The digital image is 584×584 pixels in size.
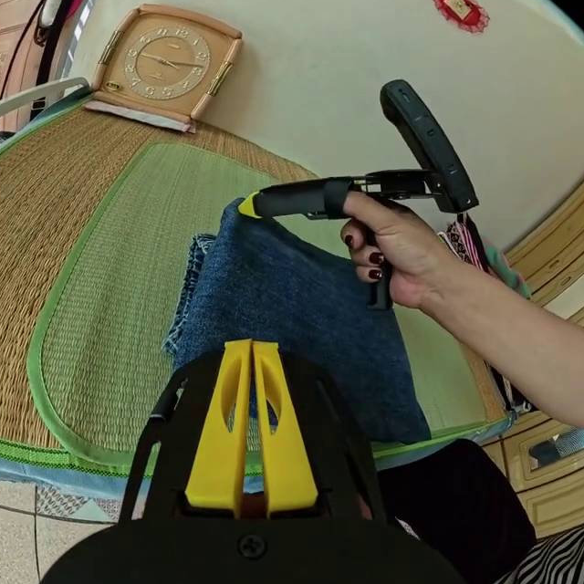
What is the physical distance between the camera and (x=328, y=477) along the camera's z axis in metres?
0.059

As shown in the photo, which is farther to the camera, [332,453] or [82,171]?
[82,171]

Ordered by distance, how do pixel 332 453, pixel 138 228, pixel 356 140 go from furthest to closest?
pixel 356 140
pixel 138 228
pixel 332 453

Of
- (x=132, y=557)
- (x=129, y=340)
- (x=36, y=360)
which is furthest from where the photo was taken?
(x=129, y=340)

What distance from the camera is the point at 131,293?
0.329m

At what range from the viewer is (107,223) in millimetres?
385

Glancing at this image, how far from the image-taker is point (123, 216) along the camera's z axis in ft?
1.373

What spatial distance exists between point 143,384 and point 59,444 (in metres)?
0.122

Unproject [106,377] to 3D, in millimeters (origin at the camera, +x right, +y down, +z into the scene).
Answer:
(-213, 89, 232)

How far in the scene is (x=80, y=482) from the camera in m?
0.155

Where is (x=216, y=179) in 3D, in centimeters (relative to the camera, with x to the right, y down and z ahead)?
(-20.8, -34.1, 71.7)

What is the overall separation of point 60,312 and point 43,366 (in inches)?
3.12

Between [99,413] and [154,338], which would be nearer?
[99,413]

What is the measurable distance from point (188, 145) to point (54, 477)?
95.5 cm

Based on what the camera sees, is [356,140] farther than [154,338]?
Yes

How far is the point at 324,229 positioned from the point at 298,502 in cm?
90.4

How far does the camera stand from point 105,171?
0.480 m

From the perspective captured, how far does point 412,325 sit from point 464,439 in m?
0.433

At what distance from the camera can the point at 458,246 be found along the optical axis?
1397 mm

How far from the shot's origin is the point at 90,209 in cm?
38.6

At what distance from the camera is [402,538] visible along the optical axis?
3.9 centimetres

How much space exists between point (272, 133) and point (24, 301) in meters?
1.213

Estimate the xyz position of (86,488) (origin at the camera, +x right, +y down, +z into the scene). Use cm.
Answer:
(-22.4, 20.5, 16.1)
